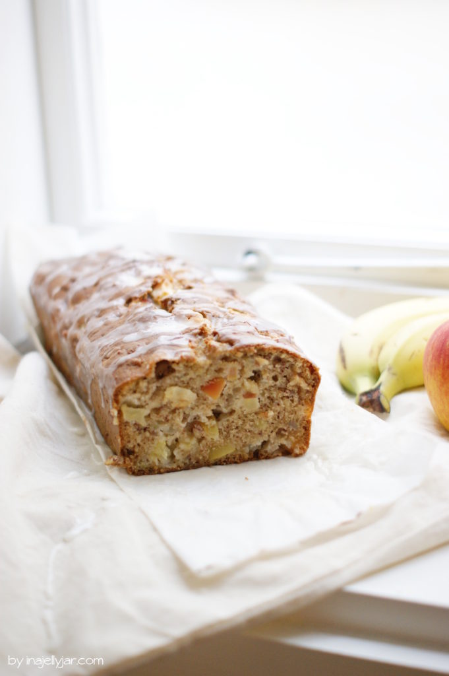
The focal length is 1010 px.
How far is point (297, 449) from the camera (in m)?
0.553
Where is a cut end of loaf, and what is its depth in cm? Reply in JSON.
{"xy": [217, 411], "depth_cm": 54.2}
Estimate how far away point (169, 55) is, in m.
0.781
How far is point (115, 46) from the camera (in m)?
0.787
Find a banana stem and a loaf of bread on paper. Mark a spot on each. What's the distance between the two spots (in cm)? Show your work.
Banana stem: pixel (381, 393), depth: about 59.1 cm
Loaf of bread on paper: pixel (174, 362), depth: about 51.5 cm
Difference in the image plane: about 11.9 cm
Depth difference = 59.1 - 51.5 = 7.6 cm
Total distance = sqrt(difference in the image plane^2 + depth difference^2) = sqrt(11.9^2 + 7.6^2) = 14.1 cm
